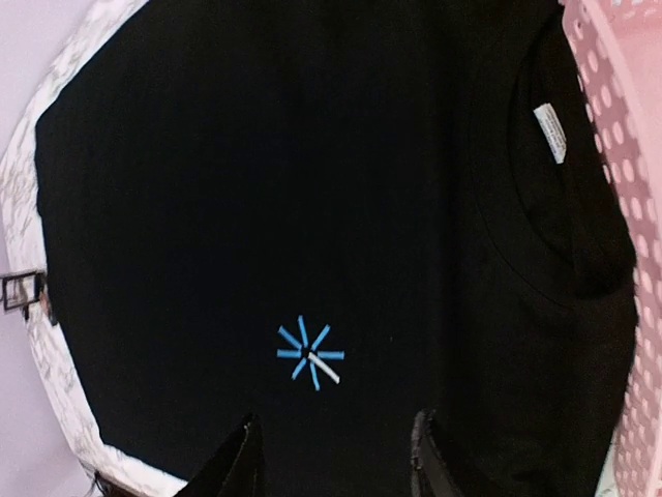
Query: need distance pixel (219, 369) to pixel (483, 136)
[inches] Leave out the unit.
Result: 10.1
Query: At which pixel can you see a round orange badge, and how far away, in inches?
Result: Round orange badge not visible
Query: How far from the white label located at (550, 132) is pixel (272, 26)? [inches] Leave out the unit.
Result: 7.4
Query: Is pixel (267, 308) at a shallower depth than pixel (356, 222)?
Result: No
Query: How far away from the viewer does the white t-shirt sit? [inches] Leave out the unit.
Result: Not in this picture
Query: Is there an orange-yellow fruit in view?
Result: No
